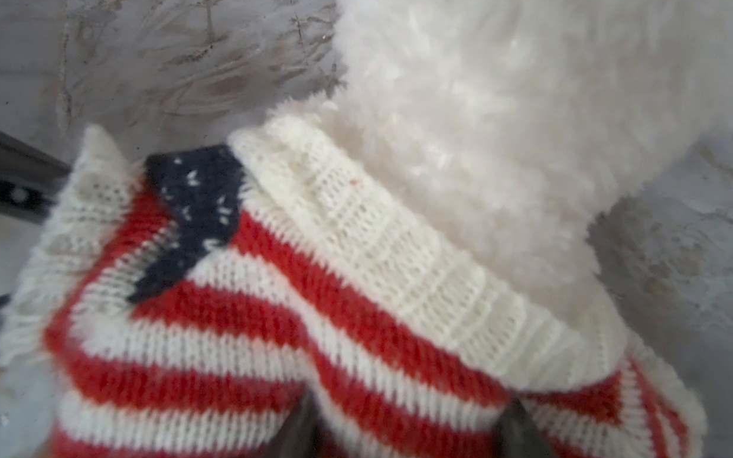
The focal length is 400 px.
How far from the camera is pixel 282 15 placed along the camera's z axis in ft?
0.680

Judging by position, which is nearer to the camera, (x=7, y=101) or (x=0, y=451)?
(x=0, y=451)

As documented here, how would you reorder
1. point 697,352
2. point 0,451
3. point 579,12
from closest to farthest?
1. point 579,12
2. point 697,352
3. point 0,451

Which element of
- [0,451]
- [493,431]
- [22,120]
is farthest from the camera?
[22,120]

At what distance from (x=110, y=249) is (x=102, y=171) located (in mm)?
16

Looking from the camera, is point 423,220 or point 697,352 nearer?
point 423,220

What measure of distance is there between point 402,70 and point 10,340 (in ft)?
0.305

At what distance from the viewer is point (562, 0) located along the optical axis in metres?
0.058

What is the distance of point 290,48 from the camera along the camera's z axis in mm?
201

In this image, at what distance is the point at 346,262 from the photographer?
0.079 metres

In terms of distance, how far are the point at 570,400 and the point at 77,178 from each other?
0.366 ft

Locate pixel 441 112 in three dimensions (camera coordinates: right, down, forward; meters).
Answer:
(0.015, -0.021, 0.075)

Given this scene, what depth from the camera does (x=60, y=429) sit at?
3.54 inches

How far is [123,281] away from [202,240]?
0.057 ft

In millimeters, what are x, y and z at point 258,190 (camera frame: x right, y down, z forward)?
(-23, -8, 88)

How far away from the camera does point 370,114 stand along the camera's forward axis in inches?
3.34

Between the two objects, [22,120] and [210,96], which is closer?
[210,96]

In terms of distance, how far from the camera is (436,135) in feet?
0.253

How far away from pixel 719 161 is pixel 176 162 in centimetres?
17.8

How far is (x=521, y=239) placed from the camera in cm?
8.0

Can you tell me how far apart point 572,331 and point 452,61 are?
55 mm

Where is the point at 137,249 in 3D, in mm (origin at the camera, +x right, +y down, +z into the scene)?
(-48, 3, 93)

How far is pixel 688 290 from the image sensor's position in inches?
5.13
